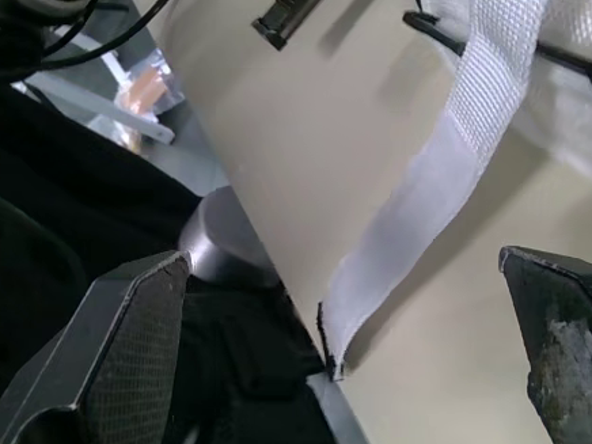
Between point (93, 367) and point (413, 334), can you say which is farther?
point (413, 334)

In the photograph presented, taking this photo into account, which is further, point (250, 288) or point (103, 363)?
point (250, 288)

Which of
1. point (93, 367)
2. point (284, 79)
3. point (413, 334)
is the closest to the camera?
point (93, 367)

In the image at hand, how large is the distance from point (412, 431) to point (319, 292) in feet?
0.218

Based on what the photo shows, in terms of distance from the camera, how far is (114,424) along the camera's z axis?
0.068 metres

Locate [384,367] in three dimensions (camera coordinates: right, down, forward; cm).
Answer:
(3.2, 5.2, 18.7)

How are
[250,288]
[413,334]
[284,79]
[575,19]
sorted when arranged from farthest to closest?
[250,288]
[284,79]
[413,334]
[575,19]

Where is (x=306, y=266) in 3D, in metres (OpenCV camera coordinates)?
(0.004, 0.020, 0.228)

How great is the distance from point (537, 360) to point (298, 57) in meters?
0.220

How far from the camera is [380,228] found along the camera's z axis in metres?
0.187

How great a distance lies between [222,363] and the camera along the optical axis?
313 mm

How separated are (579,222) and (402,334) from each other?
6.9 cm

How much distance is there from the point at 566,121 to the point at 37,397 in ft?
0.450

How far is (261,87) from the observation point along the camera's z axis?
28.9 cm

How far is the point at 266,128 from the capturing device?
0.275m

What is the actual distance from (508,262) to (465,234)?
0.076 meters

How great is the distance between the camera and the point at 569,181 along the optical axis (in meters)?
0.159

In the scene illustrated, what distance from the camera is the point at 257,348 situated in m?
0.335

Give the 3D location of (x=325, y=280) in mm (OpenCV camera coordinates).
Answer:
(12, 25, 218)

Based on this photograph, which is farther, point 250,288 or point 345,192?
point 250,288

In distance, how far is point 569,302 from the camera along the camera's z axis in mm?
78

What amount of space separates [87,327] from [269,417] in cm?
26.1

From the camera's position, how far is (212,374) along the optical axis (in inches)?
12.06
